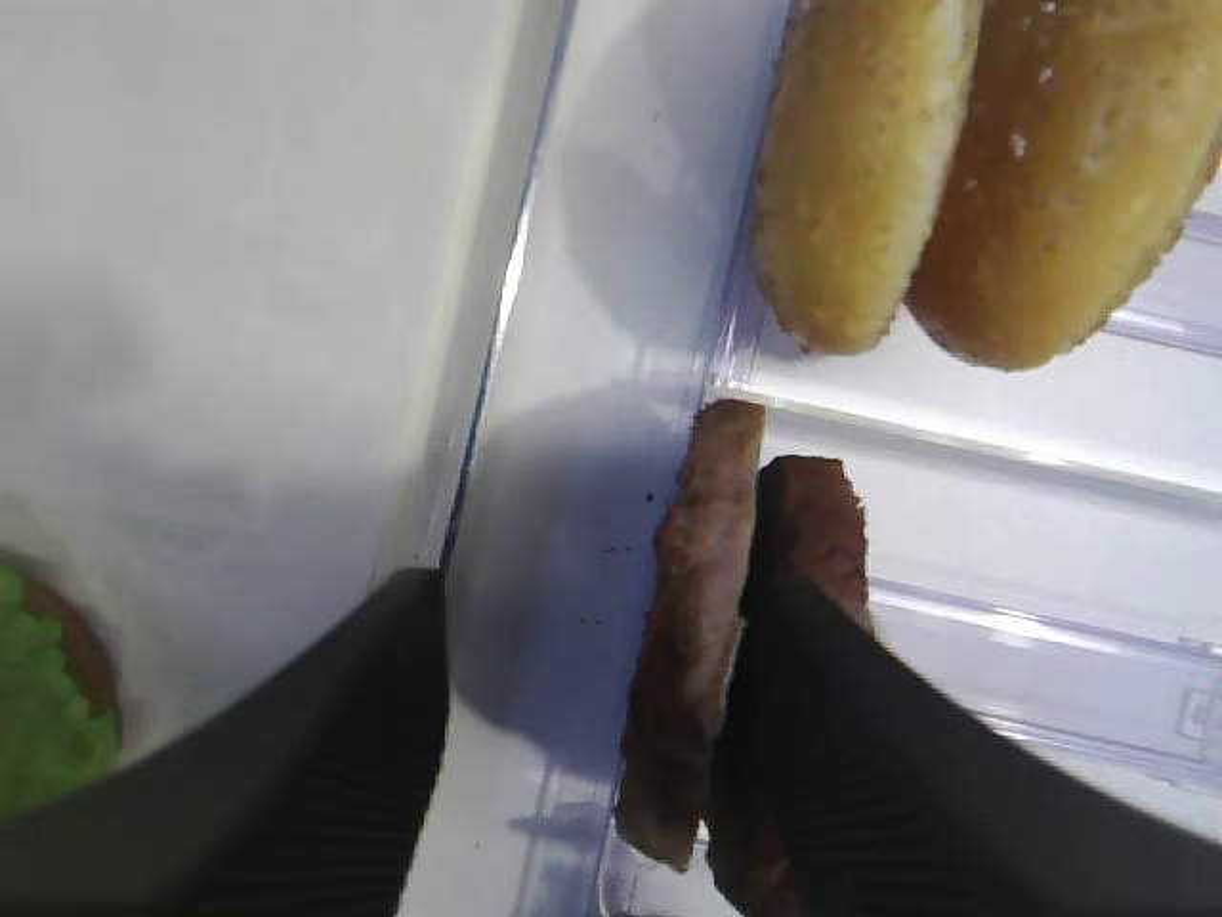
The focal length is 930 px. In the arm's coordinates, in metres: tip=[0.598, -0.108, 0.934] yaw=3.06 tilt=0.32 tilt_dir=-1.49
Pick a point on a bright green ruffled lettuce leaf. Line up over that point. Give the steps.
Bright green ruffled lettuce leaf: pixel (58, 746)
Where the gripper would land: (635, 495)
Offset right in the picture: about -0.136 m
Offset up in the picture: about -0.056 m
Picture right, in the arm's axes = (cos(yaw), sin(yaw)) = (cos(3.06), sin(3.06)) = (-0.997, 0.082)
Picture up, in the arm's axes = (-sin(yaw), cos(yaw)) = (-0.082, -0.997)
Move = offset right * picture right + offset up * picture up = -0.136 * (-0.997, 0.082) + (-0.056) * (-0.082, -0.997) = (0.140, 0.045) m
New position = tip + move = (0.598, -0.108) + (0.140, 0.045) = (0.738, -0.063) m
Length of the move = sqrt(0.140^2 + 0.045^2) = 0.147 m
Lined up before moving (within 0.02 m)? 0.147 >= 0.02, so no
